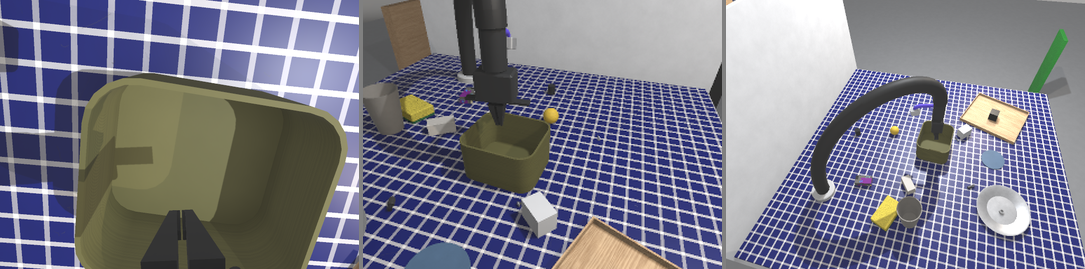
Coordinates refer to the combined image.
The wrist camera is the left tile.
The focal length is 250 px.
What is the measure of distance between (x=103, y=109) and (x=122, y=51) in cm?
7.1

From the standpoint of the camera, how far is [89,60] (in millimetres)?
217

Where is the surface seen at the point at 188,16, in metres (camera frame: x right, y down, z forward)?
(0.008, -0.099, 0.209)

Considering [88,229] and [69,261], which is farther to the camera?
[69,261]

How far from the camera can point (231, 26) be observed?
0.692 ft

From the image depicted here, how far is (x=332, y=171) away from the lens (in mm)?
157

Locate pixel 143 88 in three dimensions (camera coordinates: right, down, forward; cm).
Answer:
(-3.3, -4.1, 22.1)

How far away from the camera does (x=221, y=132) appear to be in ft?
0.764

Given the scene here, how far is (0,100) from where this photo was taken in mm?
225

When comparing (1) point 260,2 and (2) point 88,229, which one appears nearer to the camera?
(2) point 88,229

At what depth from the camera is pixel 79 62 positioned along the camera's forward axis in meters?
0.218

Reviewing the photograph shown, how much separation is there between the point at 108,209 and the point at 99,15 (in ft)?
0.553

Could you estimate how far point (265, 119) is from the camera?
0.755ft

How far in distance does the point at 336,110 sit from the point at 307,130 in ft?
0.226

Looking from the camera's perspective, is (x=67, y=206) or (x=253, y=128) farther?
(x=67, y=206)

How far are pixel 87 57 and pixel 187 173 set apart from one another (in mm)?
140

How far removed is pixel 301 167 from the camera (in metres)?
0.192
